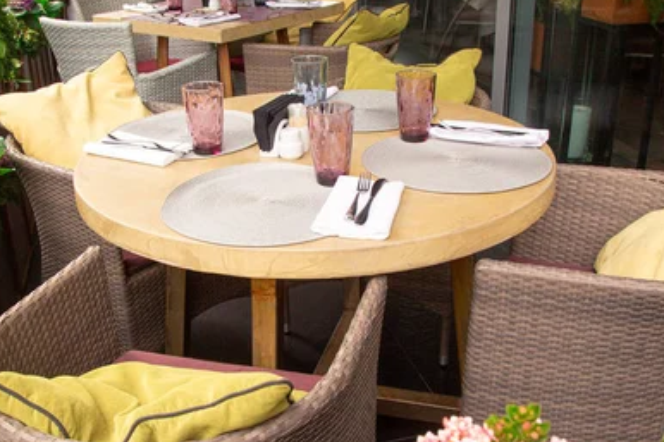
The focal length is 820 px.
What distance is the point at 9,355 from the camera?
122 centimetres

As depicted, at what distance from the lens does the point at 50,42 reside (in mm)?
3640

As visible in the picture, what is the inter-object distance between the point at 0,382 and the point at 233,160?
3.08 feet

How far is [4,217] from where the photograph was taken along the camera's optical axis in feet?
8.75

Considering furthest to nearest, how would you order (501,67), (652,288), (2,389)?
1. (501,67)
2. (652,288)
3. (2,389)

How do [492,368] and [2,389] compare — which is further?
[492,368]

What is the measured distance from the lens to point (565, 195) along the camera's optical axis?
2040mm

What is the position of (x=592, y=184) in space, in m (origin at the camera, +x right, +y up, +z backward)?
(0.63, 0.09, -2.01)

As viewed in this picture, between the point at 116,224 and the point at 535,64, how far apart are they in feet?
9.72

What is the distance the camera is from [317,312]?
2.91 m

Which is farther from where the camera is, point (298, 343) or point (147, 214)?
point (298, 343)

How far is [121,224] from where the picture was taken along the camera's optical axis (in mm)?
1520

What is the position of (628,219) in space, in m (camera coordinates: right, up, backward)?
(0.71, 0.00, -1.99)

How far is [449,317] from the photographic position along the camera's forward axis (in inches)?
98.1

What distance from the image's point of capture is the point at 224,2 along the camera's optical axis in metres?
3.94

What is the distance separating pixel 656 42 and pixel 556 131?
0.74 metres

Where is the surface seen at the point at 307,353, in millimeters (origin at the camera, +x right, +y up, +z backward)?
(-82, -432, -2652)

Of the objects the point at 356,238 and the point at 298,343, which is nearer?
the point at 356,238

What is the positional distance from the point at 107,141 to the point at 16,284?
1154mm

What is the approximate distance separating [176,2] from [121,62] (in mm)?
1643

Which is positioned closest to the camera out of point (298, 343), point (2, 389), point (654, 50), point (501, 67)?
point (2, 389)

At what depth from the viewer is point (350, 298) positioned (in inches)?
103

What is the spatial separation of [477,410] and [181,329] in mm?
864
